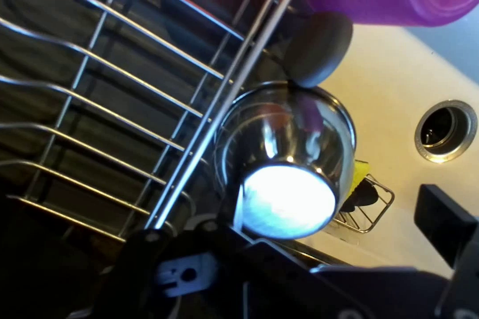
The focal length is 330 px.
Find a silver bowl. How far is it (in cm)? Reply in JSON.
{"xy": [284, 138], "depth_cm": 16.0}
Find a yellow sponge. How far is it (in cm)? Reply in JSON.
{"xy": [362, 165], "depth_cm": 38.3}
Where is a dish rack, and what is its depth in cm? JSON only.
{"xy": [111, 84], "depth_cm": 24.2}
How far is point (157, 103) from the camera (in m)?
0.251
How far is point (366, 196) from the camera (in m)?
0.429
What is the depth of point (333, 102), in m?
0.179
